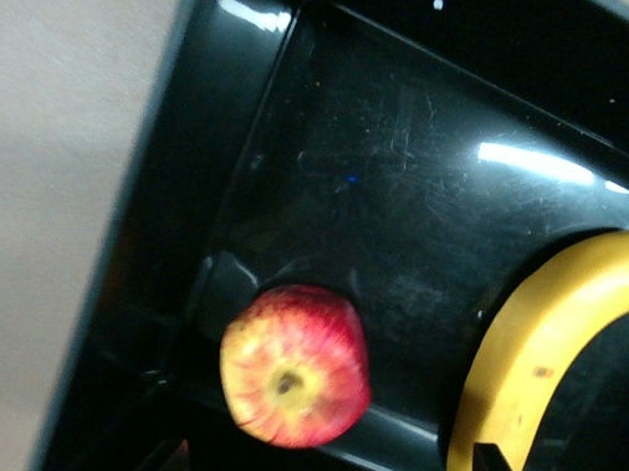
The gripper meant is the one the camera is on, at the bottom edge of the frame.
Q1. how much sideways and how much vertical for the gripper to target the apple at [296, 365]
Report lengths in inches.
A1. left 0.7 inches, up 1.0 inches

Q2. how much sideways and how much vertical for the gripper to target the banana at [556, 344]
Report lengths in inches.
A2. right 4.0 inches, up 1.2 inches

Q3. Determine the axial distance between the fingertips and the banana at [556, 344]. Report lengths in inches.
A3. 2.6 inches

